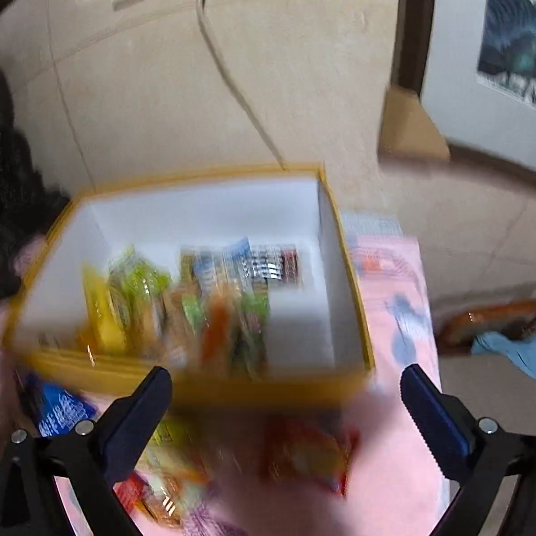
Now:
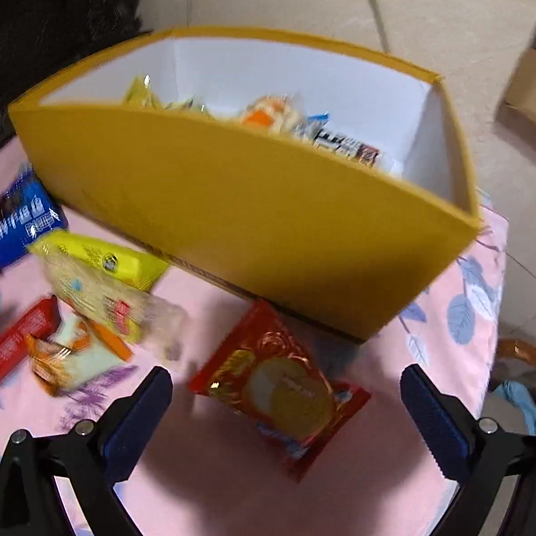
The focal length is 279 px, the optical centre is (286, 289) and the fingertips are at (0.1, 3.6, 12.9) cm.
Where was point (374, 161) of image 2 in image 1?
[296, 261]
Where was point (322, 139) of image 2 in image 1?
[252, 261]
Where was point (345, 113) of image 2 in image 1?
[258, 227]
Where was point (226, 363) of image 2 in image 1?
[272, 459]
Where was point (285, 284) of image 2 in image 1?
[279, 402]
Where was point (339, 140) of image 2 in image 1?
[263, 253]
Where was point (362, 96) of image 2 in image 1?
[267, 210]
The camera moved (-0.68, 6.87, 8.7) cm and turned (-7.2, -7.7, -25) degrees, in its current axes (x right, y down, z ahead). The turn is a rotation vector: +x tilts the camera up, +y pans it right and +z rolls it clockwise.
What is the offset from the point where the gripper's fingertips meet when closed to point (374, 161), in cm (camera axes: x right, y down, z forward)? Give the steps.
In image 1: (296, 261)
Lens distortion: too large to triangulate
Depth ≈ 22.9 cm
Right of the camera ≈ 8.2 cm
Down from the camera ≈ -11.9 cm
From the fingertips = (right, down, depth) - fingertips = (8.2, -11.9, 22.9) - (0.1, 3.6, 12.9) = (8.1, -15.5, 10.0) cm
Between the fingers? no
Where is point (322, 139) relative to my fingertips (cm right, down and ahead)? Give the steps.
In image 1: (252, 261)
Lens distortion: too large to triangulate
Depth ≈ 22.3 cm
Right of the camera ≈ 3.3 cm
Down from the camera ≈ -13.6 cm
From the fingertips = (right, down, depth) - fingertips = (3.3, -13.6, 22.3) - (0.1, 3.6, 12.9) = (3.2, -17.2, 9.4) cm
Between the fingers? no
